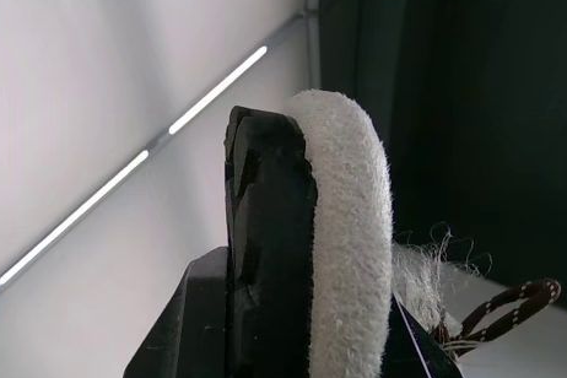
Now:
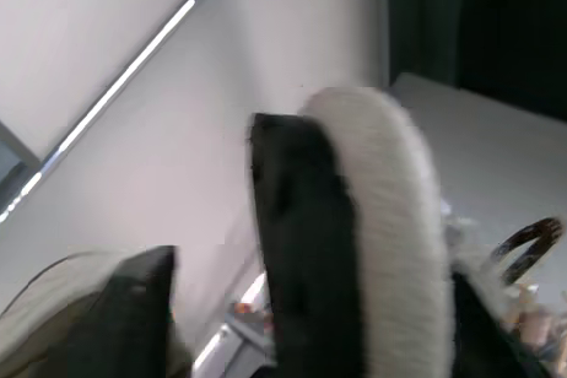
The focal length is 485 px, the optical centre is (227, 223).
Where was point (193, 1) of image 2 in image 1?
[146, 154]
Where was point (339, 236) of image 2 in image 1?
on the gripper
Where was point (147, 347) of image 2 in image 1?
on the gripper
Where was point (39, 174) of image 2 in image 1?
out of view
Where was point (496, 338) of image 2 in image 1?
on the gripper
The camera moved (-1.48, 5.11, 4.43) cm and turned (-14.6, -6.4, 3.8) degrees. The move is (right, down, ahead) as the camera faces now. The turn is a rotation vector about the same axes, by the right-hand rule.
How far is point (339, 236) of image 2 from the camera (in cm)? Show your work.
Same point in image 1: it moves with the camera, so can't triangulate
Depth: about 6.3 cm
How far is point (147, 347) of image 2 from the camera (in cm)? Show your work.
Same point in image 1: it moves with the camera, so can't triangulate
Depth: about 7.3 cm
